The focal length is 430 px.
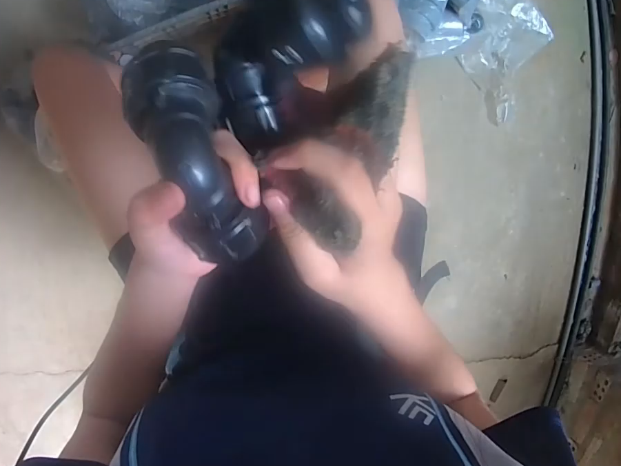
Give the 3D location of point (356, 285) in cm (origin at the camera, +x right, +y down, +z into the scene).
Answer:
(2.8, 3.1, 24.8)

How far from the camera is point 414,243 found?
50.5 cm

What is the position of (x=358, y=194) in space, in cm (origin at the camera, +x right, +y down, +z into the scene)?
(2.3, -1.8, 20.3)

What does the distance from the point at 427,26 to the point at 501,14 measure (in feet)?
1.624

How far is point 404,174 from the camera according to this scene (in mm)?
473

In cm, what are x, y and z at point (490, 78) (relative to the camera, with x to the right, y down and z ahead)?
(48.3, -37.2, 97.7)

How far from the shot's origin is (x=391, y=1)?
48.9 cm

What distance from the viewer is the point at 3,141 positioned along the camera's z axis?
81.3 centimetres

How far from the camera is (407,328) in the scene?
30.2 cm

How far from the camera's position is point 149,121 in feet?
0.603

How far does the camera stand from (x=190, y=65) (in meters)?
0.196

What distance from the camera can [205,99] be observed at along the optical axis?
8.00 inches

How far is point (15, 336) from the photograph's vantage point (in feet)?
3.158
